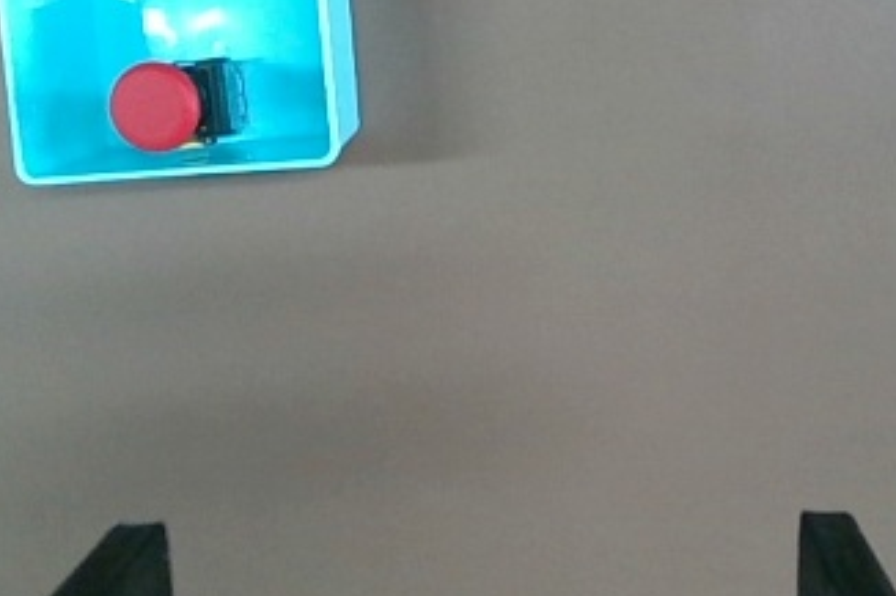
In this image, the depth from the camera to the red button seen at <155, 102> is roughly 44.9 centimetres.
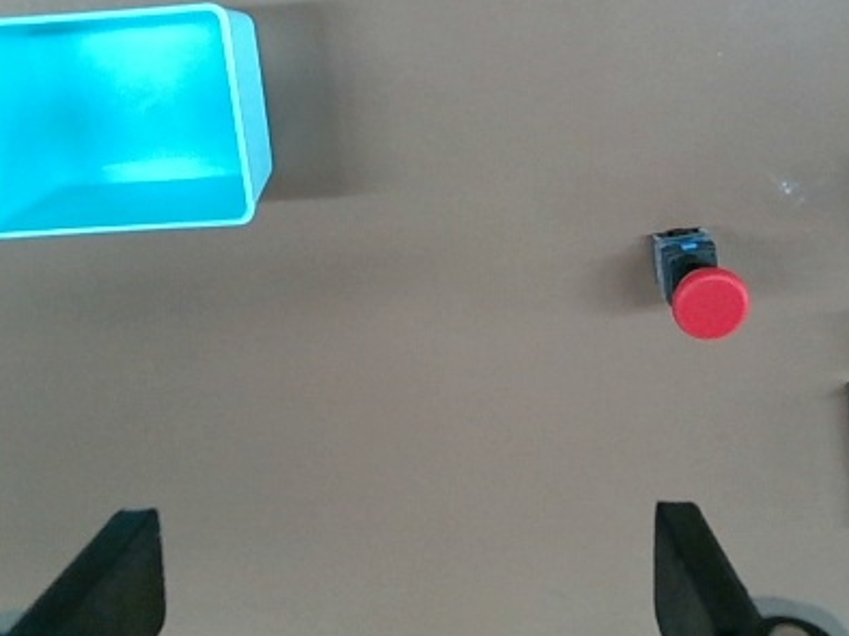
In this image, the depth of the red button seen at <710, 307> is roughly 42.2 centimetres.
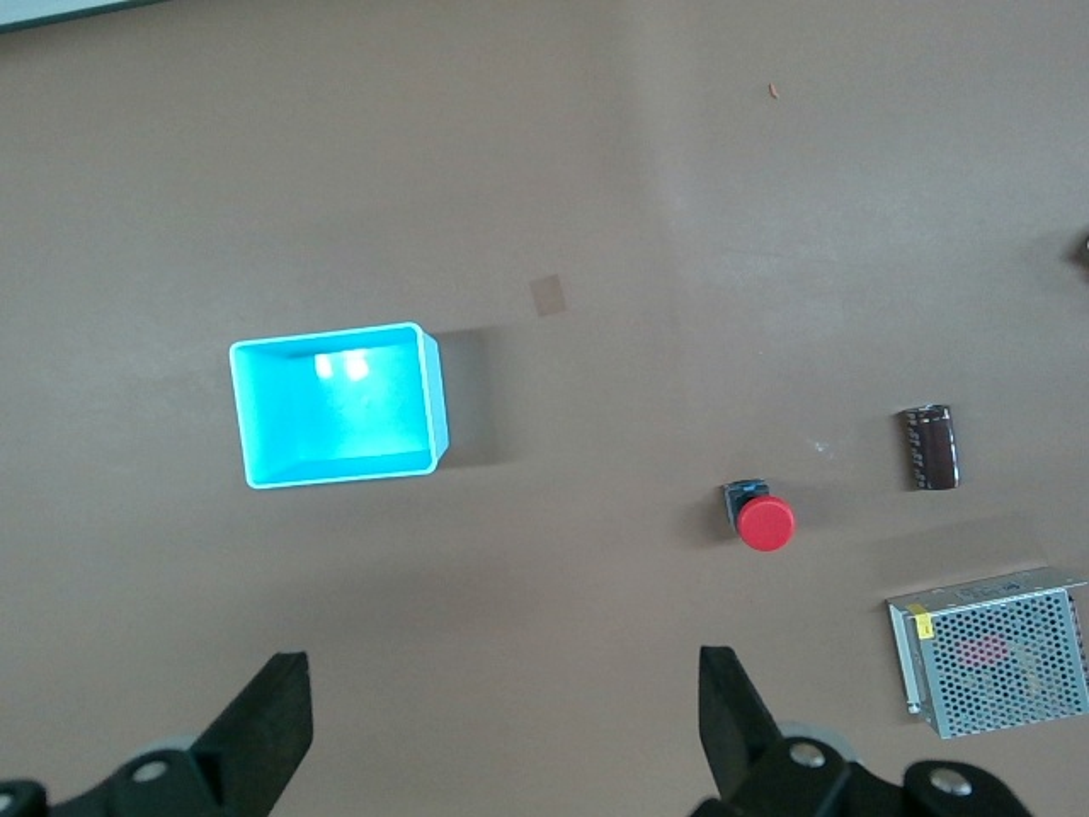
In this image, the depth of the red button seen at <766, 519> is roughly 45.3 centimetres.
